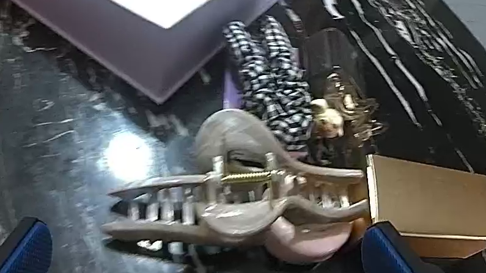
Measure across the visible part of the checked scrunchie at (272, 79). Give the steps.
Actual size: about 3.9 cm
Edges: (239, 96), (306, 79)
Size in the image = sqrt((306 - 239)^2 + (96 - 79)^2) = 69 px
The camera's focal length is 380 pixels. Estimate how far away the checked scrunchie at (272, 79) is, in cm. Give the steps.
Depth = focal length * actual size / size in the image = 380 * 3.9 / 69 = 21.5 cm
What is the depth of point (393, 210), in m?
0.167
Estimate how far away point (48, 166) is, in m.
0.195
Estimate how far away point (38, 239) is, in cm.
9.9
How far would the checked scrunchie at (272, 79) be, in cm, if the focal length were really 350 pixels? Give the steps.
Depth = focal length * actual size / size in the image = 350 * 3.9 / 69 = 19.8 cm
